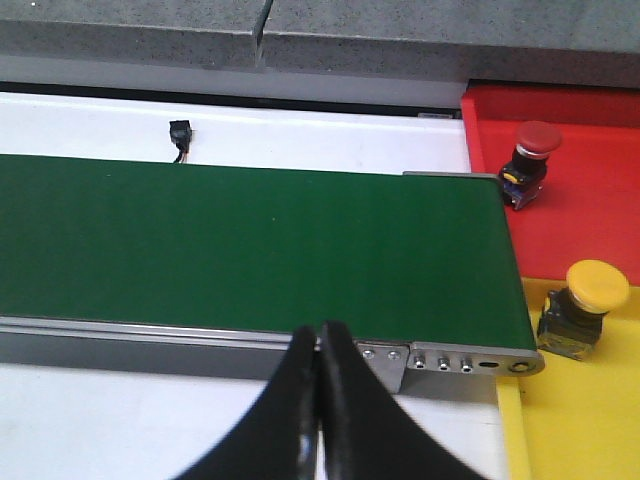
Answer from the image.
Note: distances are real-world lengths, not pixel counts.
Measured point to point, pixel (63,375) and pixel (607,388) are 39.0 cm apart.
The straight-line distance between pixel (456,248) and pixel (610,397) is 14.9 cm.
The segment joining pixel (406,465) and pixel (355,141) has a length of 48.7 cm.
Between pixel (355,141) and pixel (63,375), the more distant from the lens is pixel (355,141).
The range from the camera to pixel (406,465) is 6.2 cm.
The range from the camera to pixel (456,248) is 34.9 cm.
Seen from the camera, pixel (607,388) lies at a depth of 35.0 cm.
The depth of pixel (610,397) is 34.7 cm.
